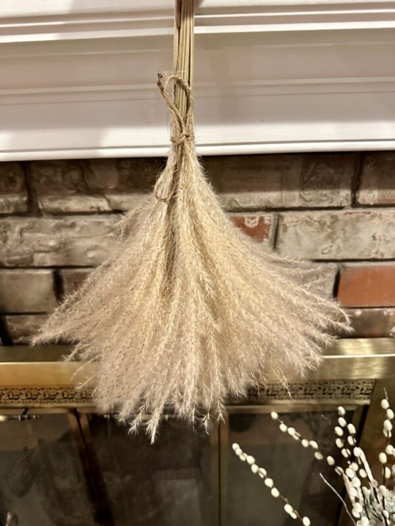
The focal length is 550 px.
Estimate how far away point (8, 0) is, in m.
0.65
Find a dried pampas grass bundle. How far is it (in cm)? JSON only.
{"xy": [190, 302], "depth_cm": 66.8}
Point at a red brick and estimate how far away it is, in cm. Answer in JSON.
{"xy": [255, 225], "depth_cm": 85.0}
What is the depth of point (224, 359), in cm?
71.6
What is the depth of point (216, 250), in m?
0.67
